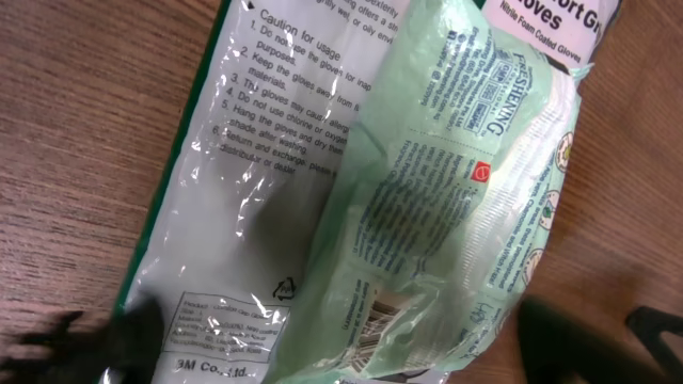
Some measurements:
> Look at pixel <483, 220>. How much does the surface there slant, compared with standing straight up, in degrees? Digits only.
83
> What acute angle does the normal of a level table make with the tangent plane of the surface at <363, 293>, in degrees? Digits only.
76
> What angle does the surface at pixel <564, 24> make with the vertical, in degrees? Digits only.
88
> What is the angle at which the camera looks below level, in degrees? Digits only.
65
